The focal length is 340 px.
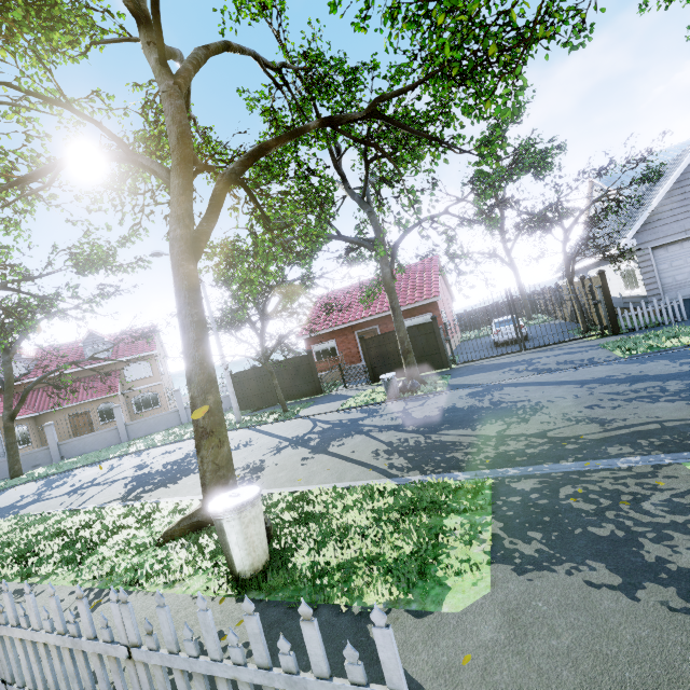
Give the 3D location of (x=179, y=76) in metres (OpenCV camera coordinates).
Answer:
(-3.20, -5.20, 6.67)

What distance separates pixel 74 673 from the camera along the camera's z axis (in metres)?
2.70

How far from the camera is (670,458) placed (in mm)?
4637

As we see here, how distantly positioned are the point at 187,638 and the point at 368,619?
1.68 m

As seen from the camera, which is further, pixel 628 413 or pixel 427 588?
pixel 628 413

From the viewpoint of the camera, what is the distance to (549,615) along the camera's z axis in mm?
2707

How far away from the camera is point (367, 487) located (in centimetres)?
604

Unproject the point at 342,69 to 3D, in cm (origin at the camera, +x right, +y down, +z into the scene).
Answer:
(-10, -981, 1228)

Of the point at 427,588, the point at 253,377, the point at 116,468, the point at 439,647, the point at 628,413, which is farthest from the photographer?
the point at 253,377

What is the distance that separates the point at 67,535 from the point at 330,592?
24.3 feet

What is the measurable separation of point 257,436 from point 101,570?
797cm

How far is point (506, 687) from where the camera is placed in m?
2.28

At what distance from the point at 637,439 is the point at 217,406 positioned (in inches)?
271

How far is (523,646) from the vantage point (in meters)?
2.52

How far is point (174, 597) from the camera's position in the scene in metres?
4.23

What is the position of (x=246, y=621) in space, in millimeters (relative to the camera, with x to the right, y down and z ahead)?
(-553, 1551, 1936)

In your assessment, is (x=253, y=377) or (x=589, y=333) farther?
(x=253, y=377)

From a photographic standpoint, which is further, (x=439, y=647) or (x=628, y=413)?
(x=628, y=413)

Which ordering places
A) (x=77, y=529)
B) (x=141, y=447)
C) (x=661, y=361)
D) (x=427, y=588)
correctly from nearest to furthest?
(x=427, y=588) → (x=77, y=529) → (x=661, y=361) → (x=141, y=447)

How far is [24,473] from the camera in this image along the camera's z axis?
20250 mm

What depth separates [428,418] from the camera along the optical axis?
9.48 meters

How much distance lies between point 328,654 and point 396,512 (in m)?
2.30

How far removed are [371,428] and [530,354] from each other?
28.6ft
